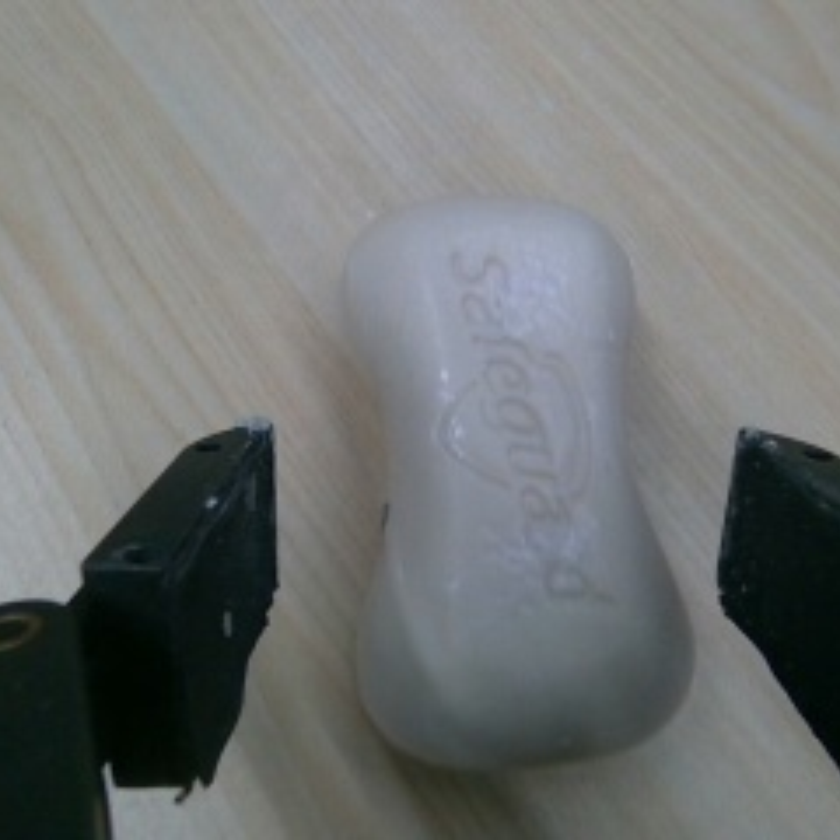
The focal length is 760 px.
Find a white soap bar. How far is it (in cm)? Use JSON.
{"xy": [526, 656], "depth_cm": 10.5}
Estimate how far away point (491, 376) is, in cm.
11.5
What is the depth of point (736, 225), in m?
0.17
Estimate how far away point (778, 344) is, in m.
0.16
